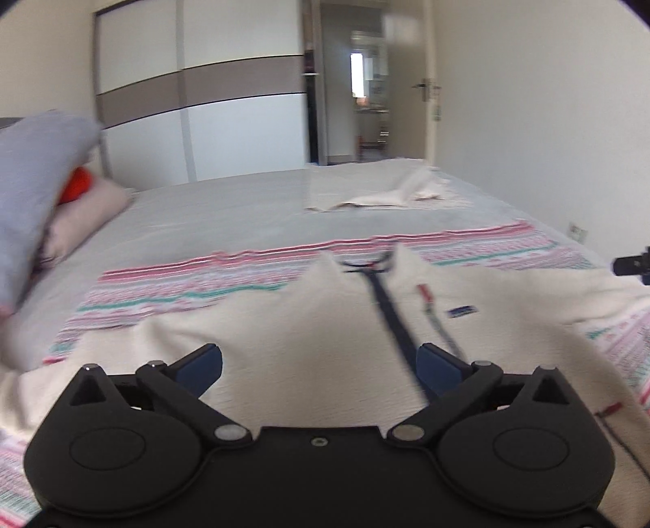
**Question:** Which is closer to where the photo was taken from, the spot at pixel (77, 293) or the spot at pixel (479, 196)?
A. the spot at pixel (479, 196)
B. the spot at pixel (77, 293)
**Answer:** B

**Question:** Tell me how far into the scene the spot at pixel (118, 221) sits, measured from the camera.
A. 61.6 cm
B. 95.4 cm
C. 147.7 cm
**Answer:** B

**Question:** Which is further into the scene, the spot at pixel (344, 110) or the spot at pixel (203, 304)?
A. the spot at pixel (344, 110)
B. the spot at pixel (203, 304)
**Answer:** A

